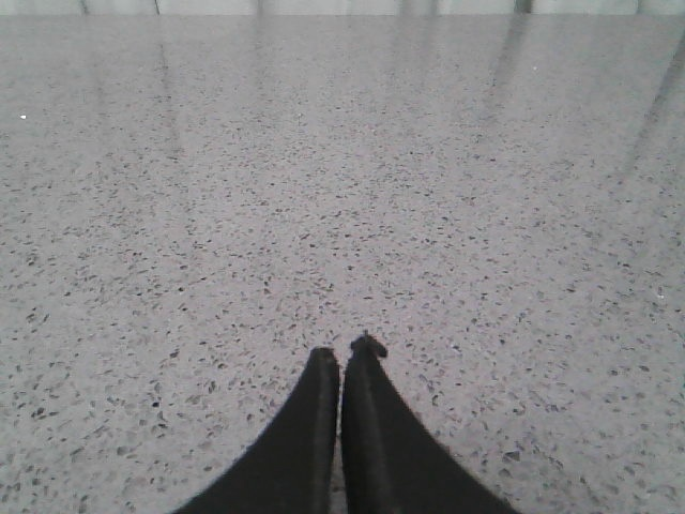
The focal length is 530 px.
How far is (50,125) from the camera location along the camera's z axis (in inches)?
12.80

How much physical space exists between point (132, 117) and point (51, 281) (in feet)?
0.54

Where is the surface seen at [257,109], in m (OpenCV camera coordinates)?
(-0.058, -0.085, 0.356)

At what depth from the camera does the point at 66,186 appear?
0.871ft

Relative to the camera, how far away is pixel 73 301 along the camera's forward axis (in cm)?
19.8

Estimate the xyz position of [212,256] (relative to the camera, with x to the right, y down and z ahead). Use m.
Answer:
(-0.055, 0.009, 0.222)

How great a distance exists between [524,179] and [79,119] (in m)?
0.27

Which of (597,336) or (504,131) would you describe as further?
(504,131)

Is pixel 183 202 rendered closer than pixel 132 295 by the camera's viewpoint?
No

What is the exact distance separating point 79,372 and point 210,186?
12.2cm

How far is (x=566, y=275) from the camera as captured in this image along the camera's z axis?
218 millimetres

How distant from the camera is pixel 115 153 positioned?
0.976 ft

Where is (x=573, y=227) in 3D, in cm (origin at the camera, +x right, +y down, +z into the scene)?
(10.7, -0.4, 24.7)

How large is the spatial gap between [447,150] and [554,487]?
206 millimetres

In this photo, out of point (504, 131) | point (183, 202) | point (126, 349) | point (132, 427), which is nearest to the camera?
point (132, 427)

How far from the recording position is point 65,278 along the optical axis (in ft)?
0.68

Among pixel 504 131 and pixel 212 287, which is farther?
pixel 504 131

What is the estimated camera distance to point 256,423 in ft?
0.51

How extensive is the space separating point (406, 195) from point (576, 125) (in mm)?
152

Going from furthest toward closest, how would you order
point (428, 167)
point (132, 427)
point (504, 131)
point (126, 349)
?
point (504, 131)
point (428, 167)
point (126, 349)
point (132, 427)

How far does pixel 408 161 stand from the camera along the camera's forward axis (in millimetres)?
299

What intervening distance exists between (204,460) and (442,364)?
0.261 ft

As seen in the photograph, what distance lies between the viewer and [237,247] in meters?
0.23
